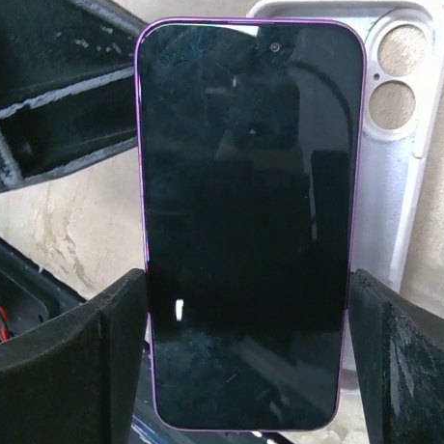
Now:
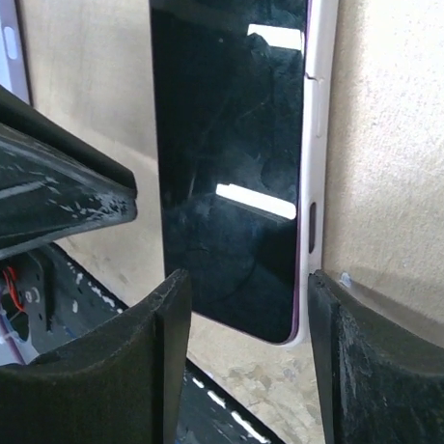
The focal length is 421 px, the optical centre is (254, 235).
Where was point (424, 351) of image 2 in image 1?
on the gripper
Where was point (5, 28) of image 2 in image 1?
hidden
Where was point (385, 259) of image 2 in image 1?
out of view
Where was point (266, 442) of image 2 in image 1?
out of view
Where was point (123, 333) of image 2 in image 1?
on the gripper
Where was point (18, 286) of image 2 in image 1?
[8, 327]
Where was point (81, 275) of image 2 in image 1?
hidden
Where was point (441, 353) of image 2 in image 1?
on the gripper
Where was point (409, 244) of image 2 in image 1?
out of view
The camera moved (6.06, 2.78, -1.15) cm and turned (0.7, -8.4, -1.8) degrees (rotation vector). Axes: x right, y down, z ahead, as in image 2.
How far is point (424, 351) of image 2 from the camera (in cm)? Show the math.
In image 1: it moves with the camera, so can't triangulate
Depth by eye ≈ 7.7 cm
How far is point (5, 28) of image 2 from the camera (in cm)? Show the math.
In image 1: hidden, so can't triangulate
Depth by eye ≈ 27.1 cm
